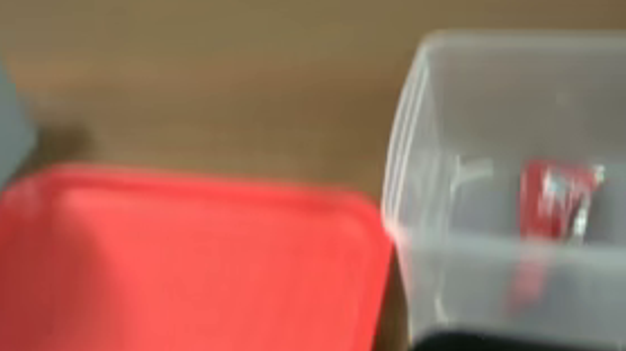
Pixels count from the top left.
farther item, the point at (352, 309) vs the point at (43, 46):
the point at (43, 46)
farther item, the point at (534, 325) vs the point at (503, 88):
the point at (503, 88)
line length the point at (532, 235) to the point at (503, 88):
10 centimeters
